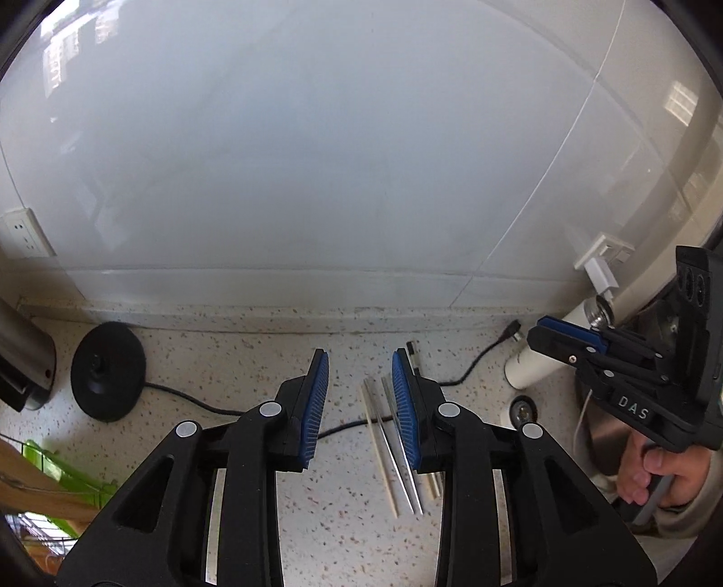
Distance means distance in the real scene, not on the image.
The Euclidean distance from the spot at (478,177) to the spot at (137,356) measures 48.5 centimeters.
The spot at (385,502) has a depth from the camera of 28.4 centimeters.
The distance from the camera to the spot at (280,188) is 21.9 centimeters.
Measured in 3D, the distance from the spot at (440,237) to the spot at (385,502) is 33.4 centimeters.
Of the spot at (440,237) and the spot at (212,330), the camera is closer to the spot at (440,237).
